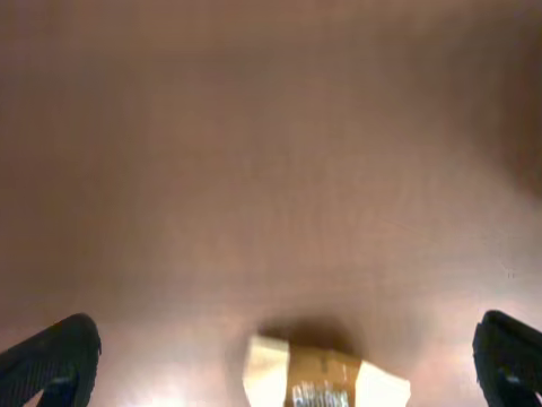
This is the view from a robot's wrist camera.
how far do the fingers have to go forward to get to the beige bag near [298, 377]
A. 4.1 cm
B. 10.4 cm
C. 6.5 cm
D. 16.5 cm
D. 16.5 cm
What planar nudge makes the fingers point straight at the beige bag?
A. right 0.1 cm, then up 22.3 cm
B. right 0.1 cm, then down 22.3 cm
B. right 0.1 cm, then down 22.3 cm
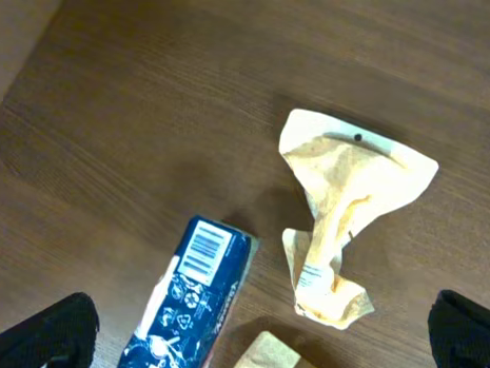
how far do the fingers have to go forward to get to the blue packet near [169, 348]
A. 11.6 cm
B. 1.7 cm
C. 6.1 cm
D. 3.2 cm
A. 11.6 cm
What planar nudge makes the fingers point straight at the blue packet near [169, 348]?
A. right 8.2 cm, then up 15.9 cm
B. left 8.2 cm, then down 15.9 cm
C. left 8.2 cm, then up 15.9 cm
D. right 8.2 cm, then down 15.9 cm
B. left 8.2 cm, then down 15.9 cm
